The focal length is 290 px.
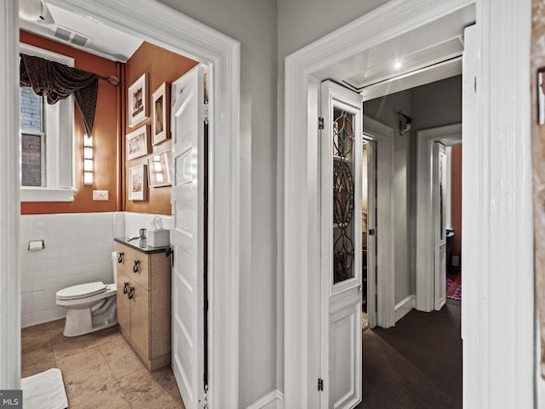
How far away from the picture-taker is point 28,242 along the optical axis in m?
2.95

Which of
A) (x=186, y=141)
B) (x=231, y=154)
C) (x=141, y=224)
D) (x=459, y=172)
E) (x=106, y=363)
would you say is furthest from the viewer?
(x=459, y=172)

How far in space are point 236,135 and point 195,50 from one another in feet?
1.46

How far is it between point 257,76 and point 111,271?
10.1ft

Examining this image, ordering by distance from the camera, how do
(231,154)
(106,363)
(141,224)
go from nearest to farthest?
(231,154)
(106,363)
(141,224)

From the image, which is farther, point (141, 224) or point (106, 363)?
point (141, 224)

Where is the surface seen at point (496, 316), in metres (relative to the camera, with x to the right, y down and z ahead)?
(0.75, 0.38, 0.99)

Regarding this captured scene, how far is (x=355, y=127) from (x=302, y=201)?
75cm

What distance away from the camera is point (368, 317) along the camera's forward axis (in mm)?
3228

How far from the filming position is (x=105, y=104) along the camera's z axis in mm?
3462

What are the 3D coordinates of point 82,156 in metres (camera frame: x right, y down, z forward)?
(-2.21, -0.56, 3.31)

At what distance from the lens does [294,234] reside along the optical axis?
1.65 m

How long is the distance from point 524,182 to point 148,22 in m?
1.53

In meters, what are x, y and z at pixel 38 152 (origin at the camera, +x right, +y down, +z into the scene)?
(-2.63, -0.58, 3.17)

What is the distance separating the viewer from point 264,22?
1.71 meters

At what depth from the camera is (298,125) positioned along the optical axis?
1.64 meters

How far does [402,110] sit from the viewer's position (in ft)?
11.1

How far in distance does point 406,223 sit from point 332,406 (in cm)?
234

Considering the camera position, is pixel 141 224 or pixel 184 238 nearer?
pixel 184 238

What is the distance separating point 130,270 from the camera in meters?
2.51

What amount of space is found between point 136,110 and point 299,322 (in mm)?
2875

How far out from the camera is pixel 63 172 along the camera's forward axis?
126 inches
